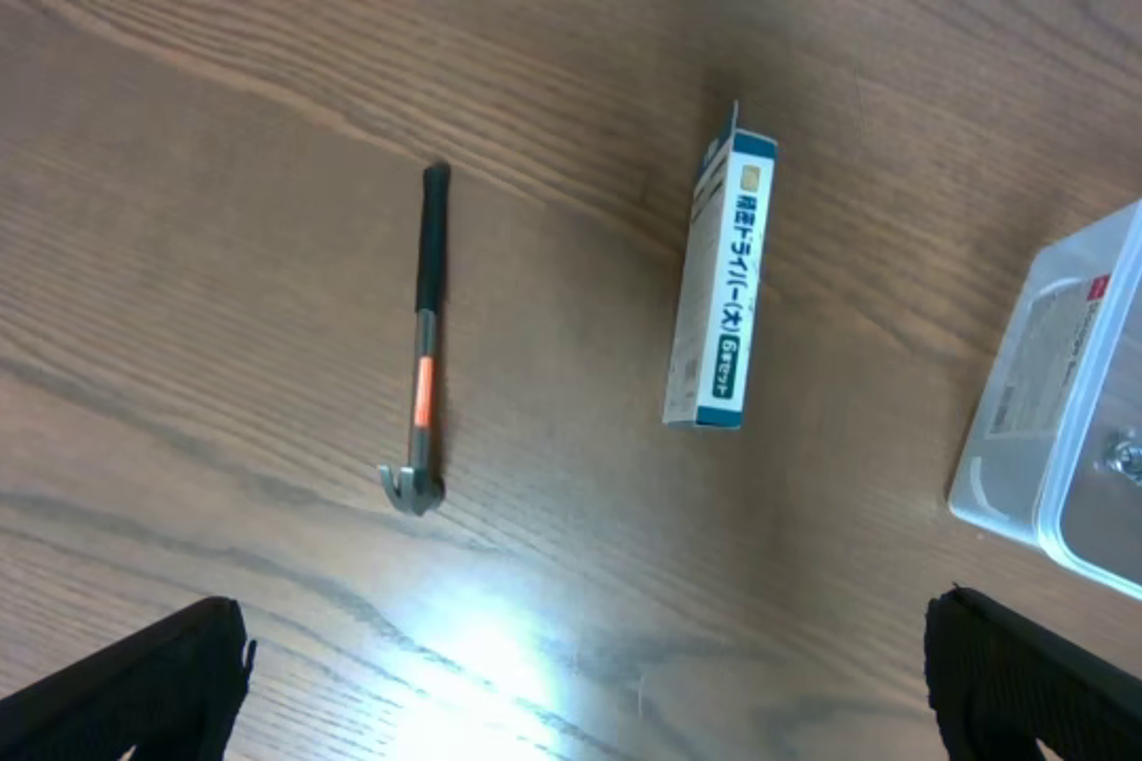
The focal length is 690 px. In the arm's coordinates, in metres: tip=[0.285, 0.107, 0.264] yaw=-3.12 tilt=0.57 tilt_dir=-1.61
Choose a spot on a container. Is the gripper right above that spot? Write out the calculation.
Container: at (1018, 442)
Where the gripper would land: (564, 499)
Offset right in the picture ≈ 0.217 m
Offset up in the picture ≈ 0.032 m
Picture right, in the arm's axes = (cos(yaw), sin(yaw)) = (cos(-3.12), sin(-3.12)) = (-1.000, -0.022)
Picture up, in the arm's axes = (-sin(yaw), cos(yaw)) = (0.022, -1.000)
Move = offset right * picture right + offset up * picture up = 0.217 * (-1.000, -0.022) + 0.032 * (0.022, -1.000) = (-0.216, -0.037) m
Goal = tip + move = (0.285, 0.107) + (-0.216, -0.037) = (0.069, 0.070) m
Distance to move = sqrt((-0.216)^2 + (-0.037)^2) = 0.219 m
Lined up (within 0.02 m)? 0.219 >= 0.02, so no
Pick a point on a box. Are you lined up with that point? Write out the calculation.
Box: at (722, 286)
Where the gripper would land: (564, 499)
Offset right in the picture ≈ 0.067 m
Offset up in the picture ≈ 0.099 m
Picture right, in the arm's axes = (cos(yaw), sin(yaw)) = (cos(-3.12), sin(-3.12)) = (-1.000, -0.022)
Picture up, in the arm's axes = (-sin(yaw), cos(yaw)) = (0.022, -1.000)
Move = offset right * picture right + offset up * picture up = 0.067 * (-1.000, -0.022) + 0.099 * (0.022, -1.000) = (-0.065, -0.100) m
Goal = tip + move = (0.285, 0.107) + (-0.065, -0.100) = (0.220, 0.007) m
Distance to move = sqrt((-0.065)^2 + (-0.100)^2) = 0.119 m
Lined up (within 0.02 m)? 0.119 >= 0.02, so no
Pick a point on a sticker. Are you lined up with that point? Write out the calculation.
Sticker: at (1066, 318)
Where the gripper would land: (564, 499)
Offset right in the picture ≈ 0.242 m
Offset up in the picture ≈ 0.093 m
Picture right, in the arm's axes = (cos(yaw), sin(yaw)) = (cos(-3.12), sin(-3.12)) = (-1.000, -0.022)
Picture up, in the arm's axes = (-sin(yaw), cos(yaw)) = (0.022, -1.000)
Move = offset right * picture right + offset up * picture up = 0.242 * (-1.000, -0.022) + 0.093 * (0.022, -1.000) = (-0.240, -0.098) m
Goal = tip + move = (0.285, 0.107) + (-0.240, -0.098) = (0.045, 0.009) m
Distance to move = sqrt((-0.240)^2 + (-0.098)^2) = 0.259 m
Lined up (within 0.02 m)? 0.259 >= 0.02, so no
